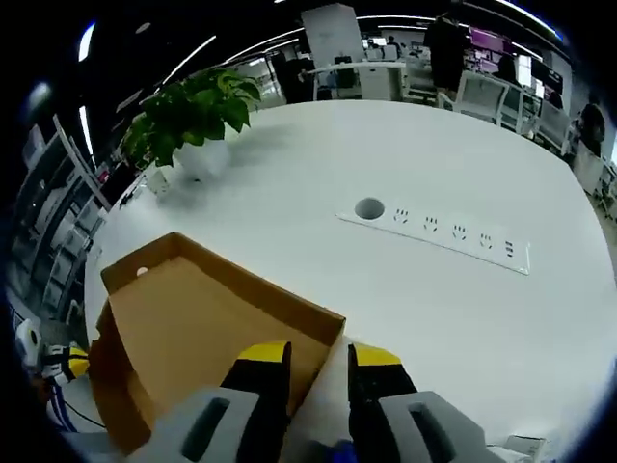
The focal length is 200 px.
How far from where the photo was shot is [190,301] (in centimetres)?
20.6

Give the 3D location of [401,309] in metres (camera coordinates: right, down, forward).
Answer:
(0.085, 0.062, 0.189)

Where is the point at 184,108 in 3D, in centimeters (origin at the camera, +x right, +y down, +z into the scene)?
(-28.4, -29.7, 28.8)

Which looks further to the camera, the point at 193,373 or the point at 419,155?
the point at 419,155

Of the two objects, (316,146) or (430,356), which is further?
(316,146)

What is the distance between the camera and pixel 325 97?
3.05m

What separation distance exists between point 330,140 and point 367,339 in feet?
1.40

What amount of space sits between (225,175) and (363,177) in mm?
342

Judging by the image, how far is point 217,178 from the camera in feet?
1.48

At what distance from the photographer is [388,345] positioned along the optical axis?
0.17m

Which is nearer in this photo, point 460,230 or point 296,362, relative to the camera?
point 296,362

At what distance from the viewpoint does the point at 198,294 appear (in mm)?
217

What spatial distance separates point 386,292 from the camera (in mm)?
203

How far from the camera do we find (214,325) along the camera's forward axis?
183 mm

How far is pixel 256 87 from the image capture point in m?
0.40

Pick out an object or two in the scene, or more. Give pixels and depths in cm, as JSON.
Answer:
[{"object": "raised lid", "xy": [193, 327], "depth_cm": 17.6}]

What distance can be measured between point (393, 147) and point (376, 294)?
12.67 inches

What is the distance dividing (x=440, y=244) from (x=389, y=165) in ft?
0.60
